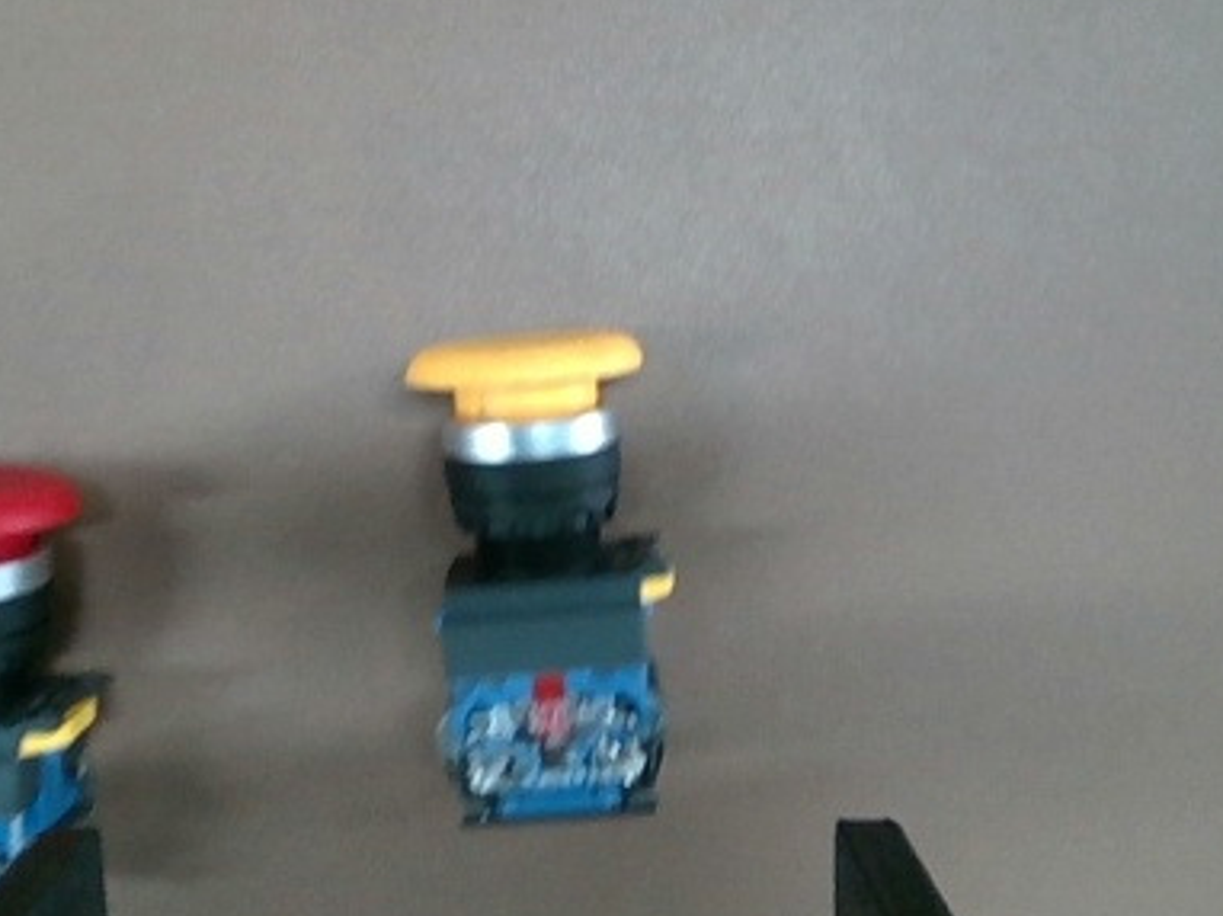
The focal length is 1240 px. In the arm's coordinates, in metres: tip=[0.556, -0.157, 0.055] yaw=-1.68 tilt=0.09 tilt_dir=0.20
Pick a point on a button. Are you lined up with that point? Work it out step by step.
Button: pixel (539, 584)
Going straight down, the gripper lands at: (489, 752)
Gap right in the picture ≈ 0.009 m
Gap up in the picture ≈ 0.027 m
Picture right, in the arm's axes = (cos(yaw), sin(yaw)) = (cos(-1.68), sin(-1.68)) = (-0.109, -0.994)
Picture up, in the arm's axes = (-sin(yaw), cos(yaw)) = (0.994, -0.109)
Move = gap right * picture right + gap up * picture up = 0.009 * (-0.109, -0.994) + 0.027 * (0.994, -0.109) = (0.026, -0.012) m
Goal = tip + move = (0.556, -0.157) + (0.026, -0.012) = (0.582, -0.169) m
Distance to move = sqrt(0.026^2 + (-0.012)^2) = 0.029 m
Lined up (within 0.02 m)? 0.029 >= 0.02, so no
